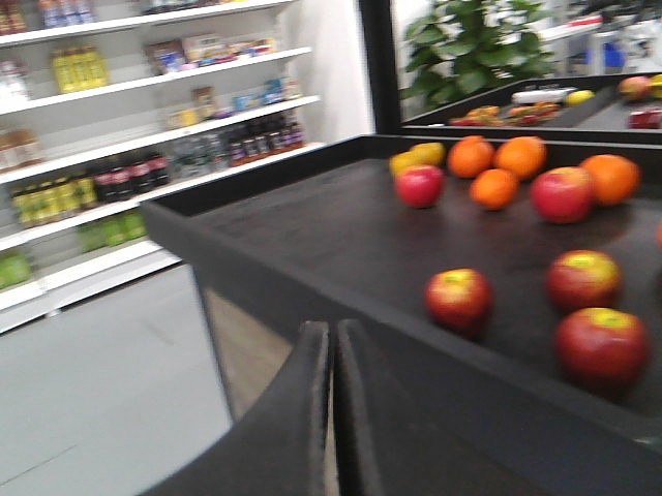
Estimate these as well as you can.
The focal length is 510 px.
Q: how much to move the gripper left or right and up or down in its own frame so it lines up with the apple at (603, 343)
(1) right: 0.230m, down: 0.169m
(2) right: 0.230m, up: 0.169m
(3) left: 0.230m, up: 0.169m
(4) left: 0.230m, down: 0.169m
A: 1
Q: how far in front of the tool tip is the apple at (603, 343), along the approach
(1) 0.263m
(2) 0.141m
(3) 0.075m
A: 1
